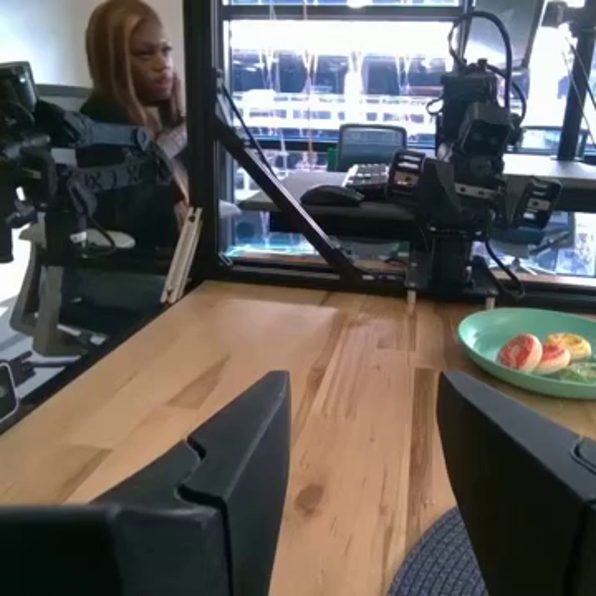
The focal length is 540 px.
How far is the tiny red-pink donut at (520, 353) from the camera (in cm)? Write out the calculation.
Real size ~ 4.0 cm
Edges: (499, 353), (542, 353)
Apparent size = 542 - 499 = 43 px
Distance = focal length * real size / apparent size = 540 * 4.0 / 43 = 50.2 cm
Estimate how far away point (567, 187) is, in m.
1.002
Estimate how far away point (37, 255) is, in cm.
87.6
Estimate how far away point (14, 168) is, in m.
0.733
